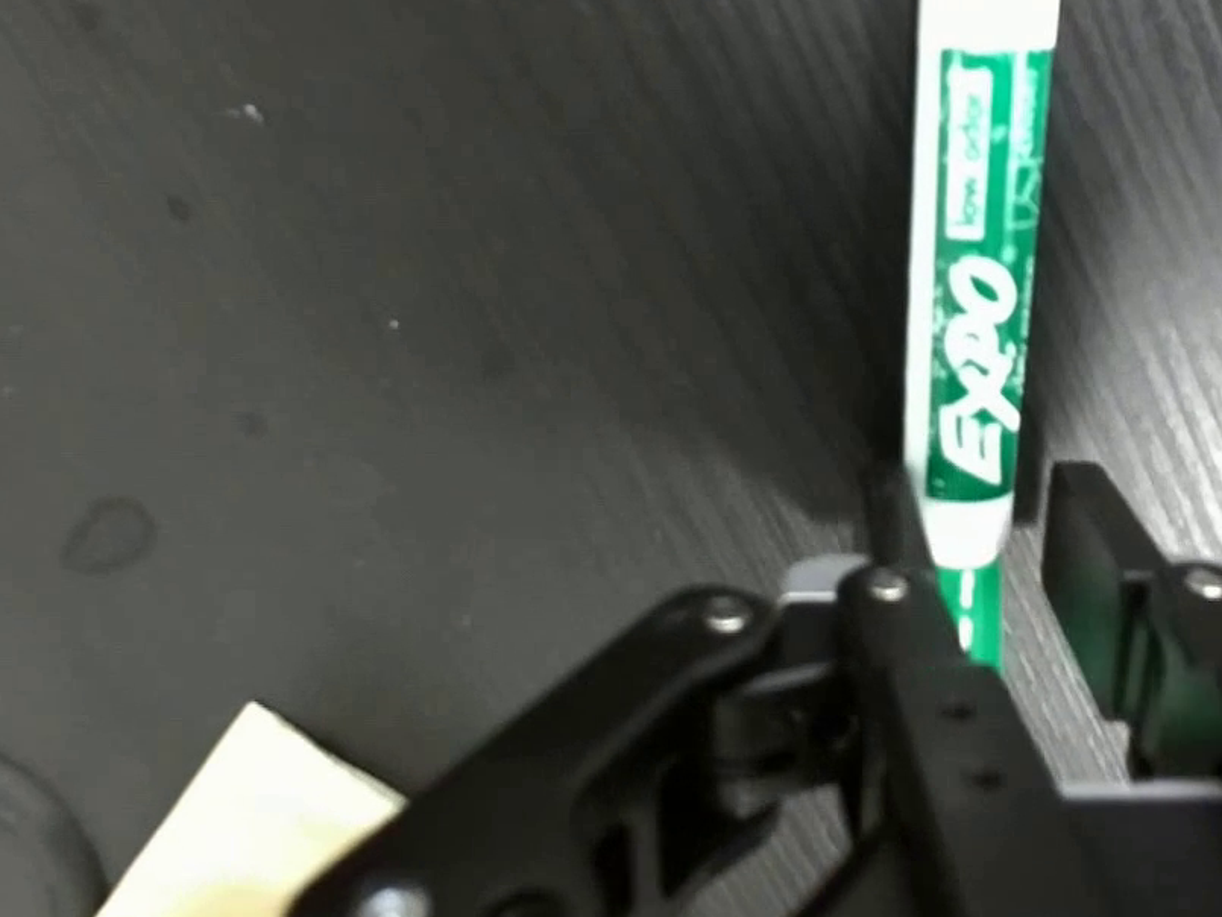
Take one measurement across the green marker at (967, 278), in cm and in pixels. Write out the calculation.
Real size ≈ 1.7 cm
Endpoints: (908, 273), (1033, 284)
Size in the image = √((1033 - 908)² + (284 - 273)²) = 125 px
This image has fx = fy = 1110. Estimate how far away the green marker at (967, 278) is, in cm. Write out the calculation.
Distance from the camera = focal length · real size / size in the image = 1110 · 1.7 / 125 = 15.1 cm
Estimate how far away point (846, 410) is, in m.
0.173
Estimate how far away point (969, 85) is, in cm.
14.2
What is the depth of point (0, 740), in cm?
19.5
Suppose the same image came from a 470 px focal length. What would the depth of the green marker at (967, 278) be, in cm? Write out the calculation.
Distance from the camera = focal length · real size / size in the image = 470 · 1.7 / 125 = 6.4 cm
